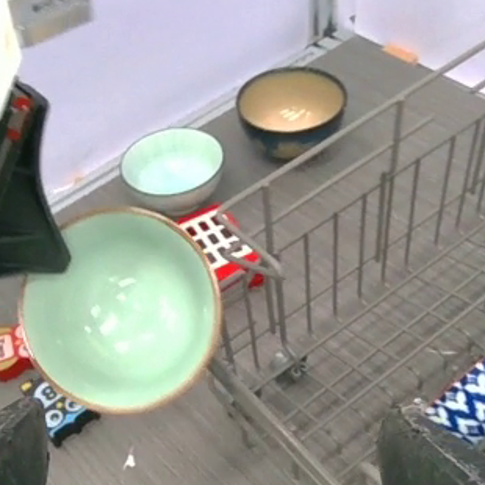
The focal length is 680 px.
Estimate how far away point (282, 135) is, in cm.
71.3
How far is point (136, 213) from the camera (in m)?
0.398
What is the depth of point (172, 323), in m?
0.419
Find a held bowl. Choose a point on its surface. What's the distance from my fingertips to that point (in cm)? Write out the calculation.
Where the fingertips would meet: at (210, 421), depth ≈ 14.9 cm
Held bowl: at (121, 312), depth ≈ 42.9 cm
Ahead = object depth − fingertip depth = 42.9 − 14.9 = 28.0 cm
Right of the fingertips ≈ -6.2 cm
Down from the fingertips ≈ -3.5 cm
Total distance = √(ahead² + right² + down²) = √(28.0² + (-6.2)² + (-3.5)²) = 28.9 cm
